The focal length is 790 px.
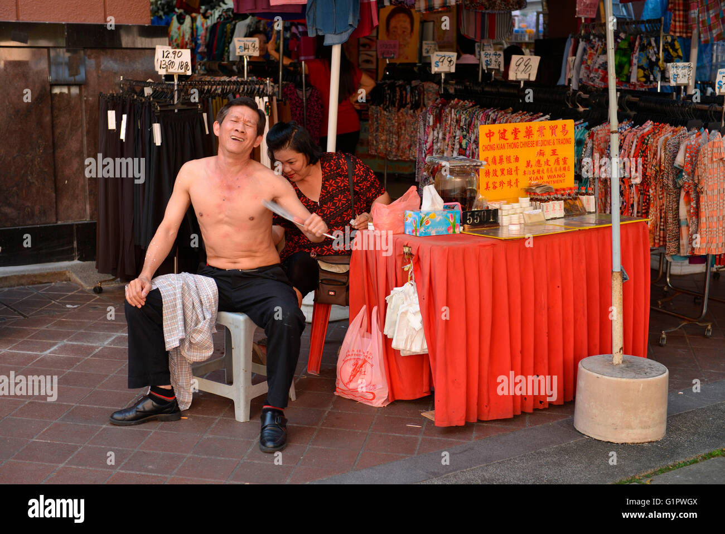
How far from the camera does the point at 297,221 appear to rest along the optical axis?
4457 mm

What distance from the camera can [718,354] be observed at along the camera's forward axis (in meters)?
5.53

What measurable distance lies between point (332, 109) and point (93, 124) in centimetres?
276

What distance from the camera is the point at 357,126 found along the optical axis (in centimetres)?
936

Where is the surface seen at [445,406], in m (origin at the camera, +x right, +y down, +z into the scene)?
(0.44, 0.74, 4.19)

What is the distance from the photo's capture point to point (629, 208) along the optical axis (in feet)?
19.8

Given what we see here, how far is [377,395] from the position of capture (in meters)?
4.59

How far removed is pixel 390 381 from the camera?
15.1ft

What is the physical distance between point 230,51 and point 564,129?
6.58m

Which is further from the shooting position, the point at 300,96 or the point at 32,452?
the point at 300,96

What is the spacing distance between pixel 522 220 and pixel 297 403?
5.59 feet

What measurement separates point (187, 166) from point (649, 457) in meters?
2.98

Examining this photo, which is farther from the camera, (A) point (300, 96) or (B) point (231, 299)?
(A) point (300, 96)

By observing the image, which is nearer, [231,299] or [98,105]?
[231,299]

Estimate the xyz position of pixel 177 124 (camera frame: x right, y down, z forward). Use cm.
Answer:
(-142, -109, 602)

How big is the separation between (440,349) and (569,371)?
0.96 m

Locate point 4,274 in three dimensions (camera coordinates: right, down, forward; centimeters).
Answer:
(-322, 7, 708)

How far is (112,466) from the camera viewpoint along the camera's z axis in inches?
150

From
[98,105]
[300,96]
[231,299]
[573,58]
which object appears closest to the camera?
[231,299]

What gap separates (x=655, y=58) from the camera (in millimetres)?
9164

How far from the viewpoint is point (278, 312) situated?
4207mm
